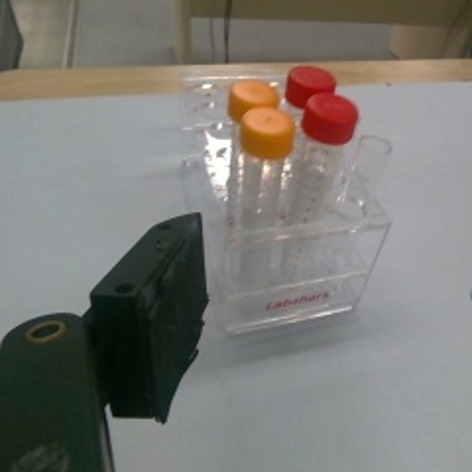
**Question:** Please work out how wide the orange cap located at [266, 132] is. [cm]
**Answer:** Best guess: 2.0 cm.

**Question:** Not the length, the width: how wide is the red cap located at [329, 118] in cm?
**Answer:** Maybe 1.9 cm.

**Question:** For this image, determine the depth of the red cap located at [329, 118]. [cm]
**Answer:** The depth is 15.8 cm.

